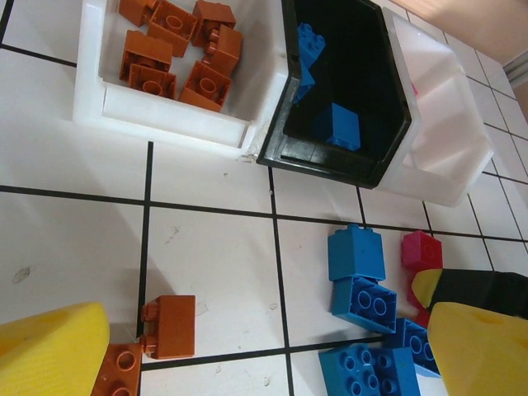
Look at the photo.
### The blue lego at pixel x=361, y=303 is the destination. Which way should the orange-brown lego at pixel x=169, y=315 be pushed: left or right?
Right

### What's the sideways direction that gets the gripper in line with the white container at pixel x=444, y=152?
Right

### To get the orange-brown lego at pixel x=169, y=315 over to the blue lego at pixel x=361, y=303, would it have to move closer to the camera or farther from the camera?
Farther

### The white container at pixel x=444, y=152 is fixed in place. Closer to the camera or farther from it: which way does the orange-brown lego at pixel x=169, y=315 have to go to reach it?
Farther

### Which direction on screen, down or up, brings the white container at pixel x=444, y=152 to the blue lego at pixel x=361, y=303?
Down

### is the white container at pixel x=444, y=152 down or up from the orange-brown lego at pixel x=169, y=315 in the frame
Up

